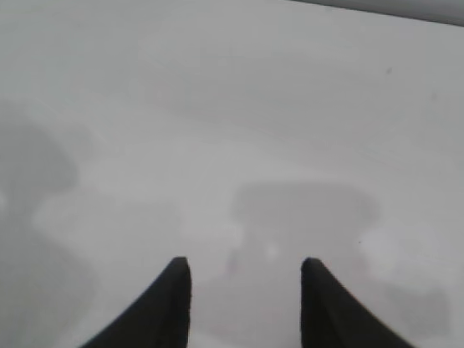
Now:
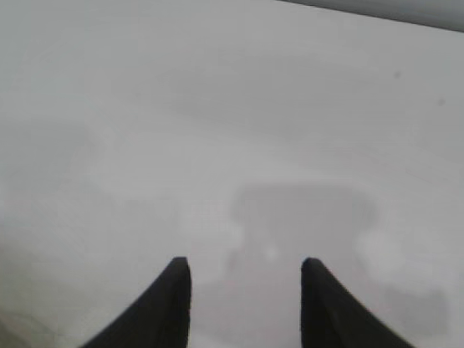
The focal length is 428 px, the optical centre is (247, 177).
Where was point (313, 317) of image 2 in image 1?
on the gripper
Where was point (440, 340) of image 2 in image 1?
[440, 337]
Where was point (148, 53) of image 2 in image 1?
[145, 53]
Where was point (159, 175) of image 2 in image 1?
[157, 175]
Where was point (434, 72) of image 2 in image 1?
[432, 68]
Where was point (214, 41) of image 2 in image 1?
[211, 40]
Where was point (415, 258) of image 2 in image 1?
[414, 256]
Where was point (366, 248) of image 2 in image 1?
[365, 246]
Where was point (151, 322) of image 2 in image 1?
on the gripper
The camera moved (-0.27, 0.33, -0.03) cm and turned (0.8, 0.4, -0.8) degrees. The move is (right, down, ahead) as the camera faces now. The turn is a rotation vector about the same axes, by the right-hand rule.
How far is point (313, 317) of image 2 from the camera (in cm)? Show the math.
Same point in image 1: it moves with the camera, so can't triangulate
Depth ≈ 10.4 cm
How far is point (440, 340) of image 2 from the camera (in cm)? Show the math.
Same point in image 1: (440, 337)
Lens distortion: small
With the camera's turn undone = (440, 337) rotated by (-0.8, -0.4, 0.8) degrees = (435, 346)
Parallax in y = 346 - 340 = 6 px, too small to triangulate
Depth ≈ 25.2 cm
